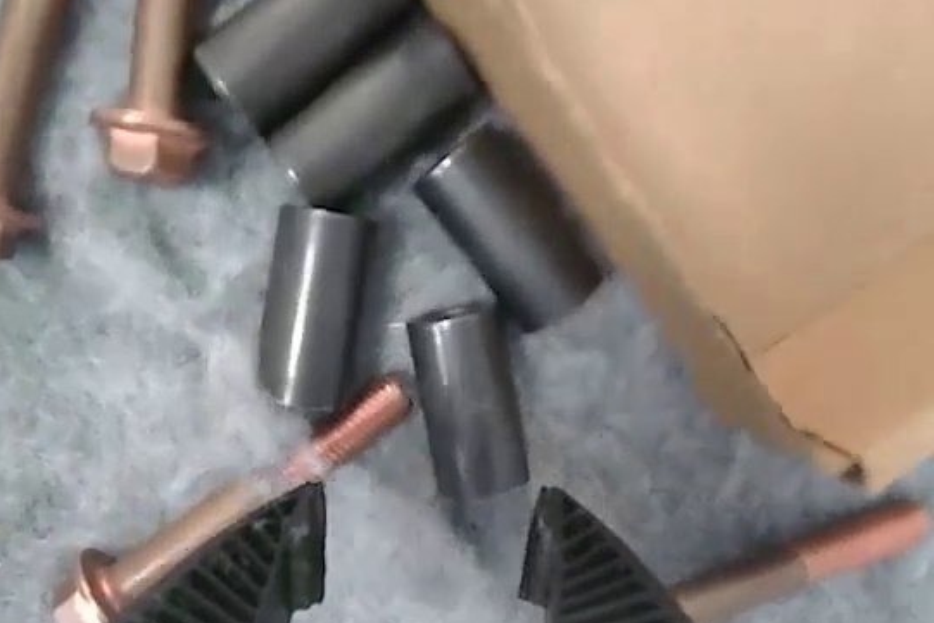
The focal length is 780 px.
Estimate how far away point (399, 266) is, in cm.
15.2
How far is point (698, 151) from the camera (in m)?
0.150
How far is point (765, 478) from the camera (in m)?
0.166
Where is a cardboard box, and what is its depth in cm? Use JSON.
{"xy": [732, 125], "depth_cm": 15.1}
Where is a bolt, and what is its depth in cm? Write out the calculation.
Position in the image: (152, 147)
Edges: (137, 6), (152, 181)
Size in pixels = √((152 - 137)² + (181 - 6)²) = 176 px
Physical size ≈ 3.0 cm
Distance from the camera = focal length · physical size / size in pixels = 780 · 3.0 / 176 = 13.3 cm
